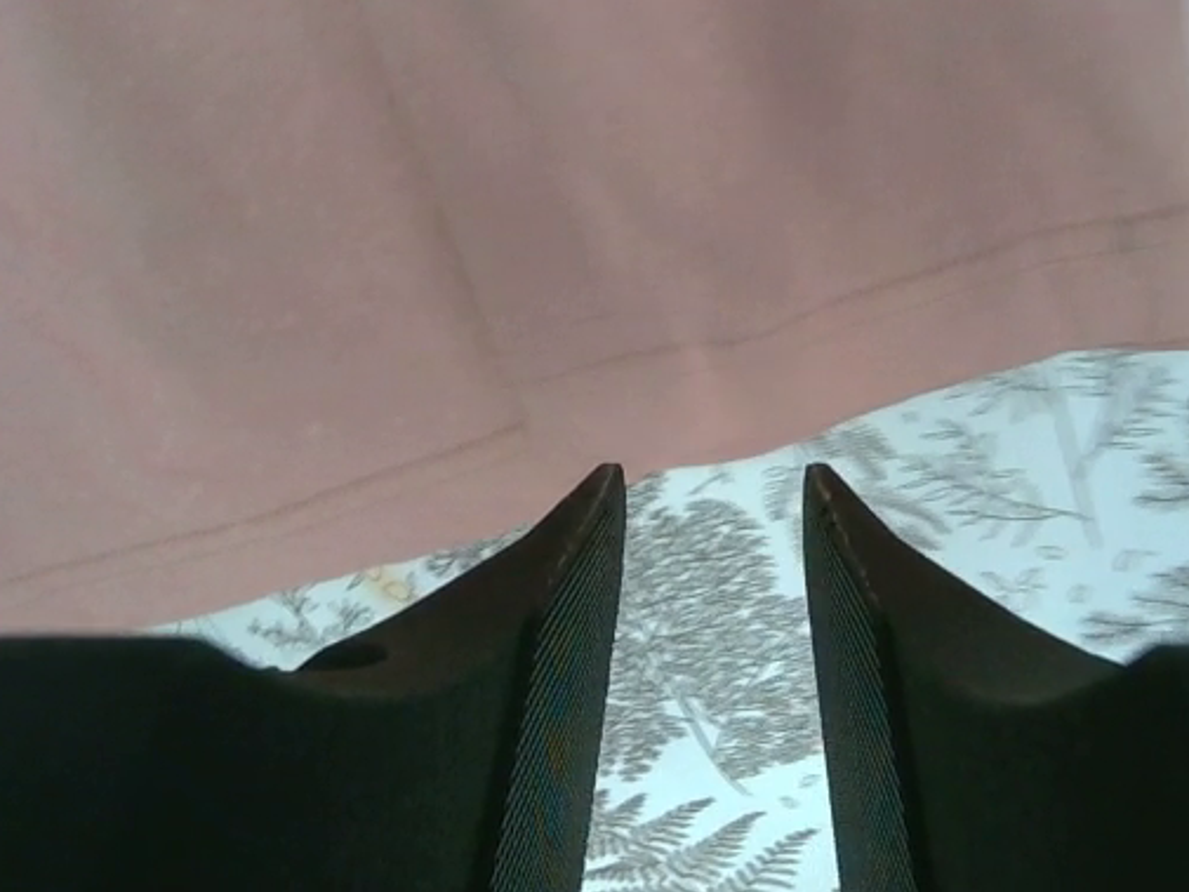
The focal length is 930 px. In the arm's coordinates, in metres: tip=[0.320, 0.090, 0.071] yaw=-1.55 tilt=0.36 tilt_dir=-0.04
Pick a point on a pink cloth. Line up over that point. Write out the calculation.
Pink cloth: at (448, 149)
Going straight down, the gripper lands at: (707, 313)
Gap right in the image ≈ -0.050 m
Gap up in the image ≈ 0.037 m
Image right, in the arm's axes = (cos(yaw), sin(yaw)) = (cos(-1.55), sin(-1.55)) = (0.021, -1.000)
Image up, in the arm's axes = (-sin(yaw), cos(yaw)) = (1.000, 0.021)
Move = gap right * image right + gap up * image up = -0.050 * (0.021, -1.000) + 0.037 * (1.000, 0.021) = (0.036, 0.051) m
New position = tip + move = (0.320, 0.090) + (0.036, 0.051) = (0.356, 0.141) m
Length of the move = sqrt(0.036^2 + 0.051^2) = 0.062 m
Lined up before the move (within 0.02 m)? 0.062 >= 0.02, so no
